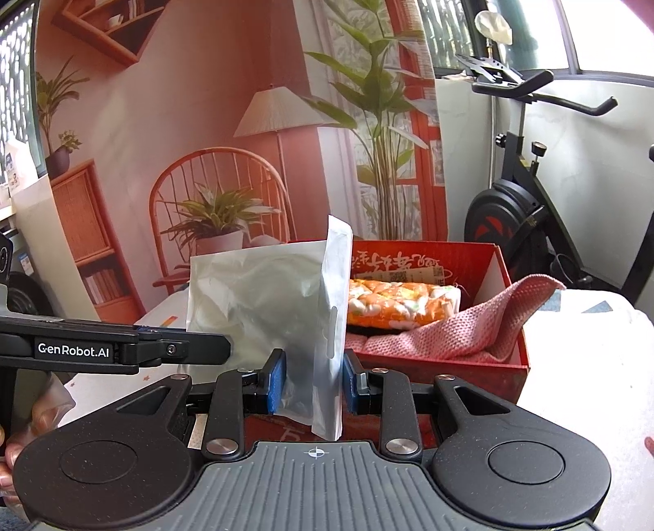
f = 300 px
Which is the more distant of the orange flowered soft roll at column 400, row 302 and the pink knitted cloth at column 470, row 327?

the orange flowered soft roll

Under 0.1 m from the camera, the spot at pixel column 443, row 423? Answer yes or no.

yes

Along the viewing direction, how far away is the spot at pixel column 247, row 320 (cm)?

about 18.0 cm

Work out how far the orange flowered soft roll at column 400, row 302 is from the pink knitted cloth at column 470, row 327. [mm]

about 92 mm

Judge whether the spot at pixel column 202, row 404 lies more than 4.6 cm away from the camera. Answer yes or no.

yes

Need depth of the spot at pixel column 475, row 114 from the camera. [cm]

about 111.4 cm

